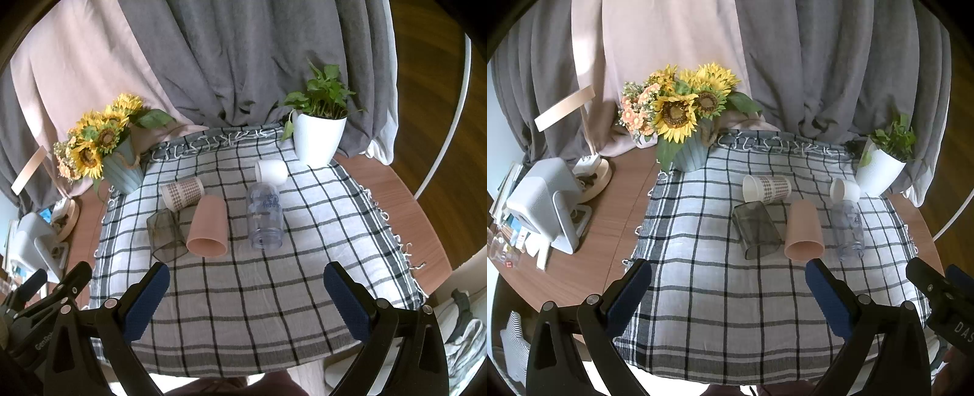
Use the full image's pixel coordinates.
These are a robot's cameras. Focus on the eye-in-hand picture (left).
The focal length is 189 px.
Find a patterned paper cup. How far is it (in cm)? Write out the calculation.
Location: (182, 194)
Edge pixels: (180, 181), (186, 207)
Size in pixels = √((186 − 180)² + (207 − 181)²) = 27 px
True size ≈ 5.9 cm
Depth = focal length × true size / size in pixels = 189 × 5.9 / 27 = 41.3 cm
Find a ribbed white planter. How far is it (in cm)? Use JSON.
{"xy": [319, 140], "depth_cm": 40.2}
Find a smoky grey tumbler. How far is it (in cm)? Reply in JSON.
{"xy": [166, 236], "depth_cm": 32.4}
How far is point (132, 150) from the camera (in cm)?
42.3
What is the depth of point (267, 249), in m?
0.35
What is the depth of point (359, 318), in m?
0.06
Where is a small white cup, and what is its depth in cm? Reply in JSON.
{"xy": [272, 171], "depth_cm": 39.9}
